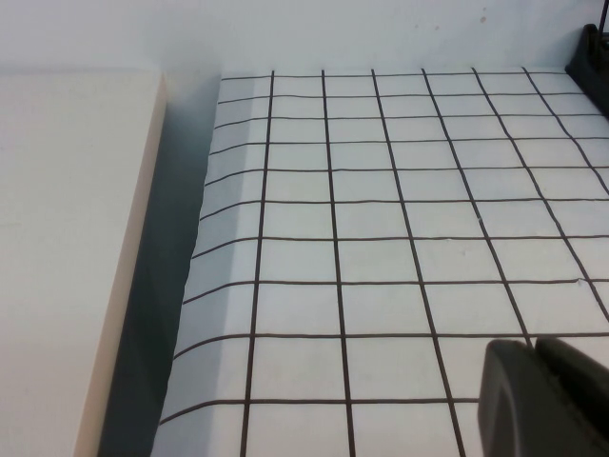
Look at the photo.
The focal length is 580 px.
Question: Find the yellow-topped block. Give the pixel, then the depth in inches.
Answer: This photo doesn't show any yellow-topped block.

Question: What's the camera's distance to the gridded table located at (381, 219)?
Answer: 17.2 inches

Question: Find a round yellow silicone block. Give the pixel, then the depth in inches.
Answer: I can't answer that: there isn't a round yellow silicone block in the photo.

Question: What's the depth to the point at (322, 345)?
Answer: 13.6 inches

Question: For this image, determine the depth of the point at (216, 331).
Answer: 13.9 inches

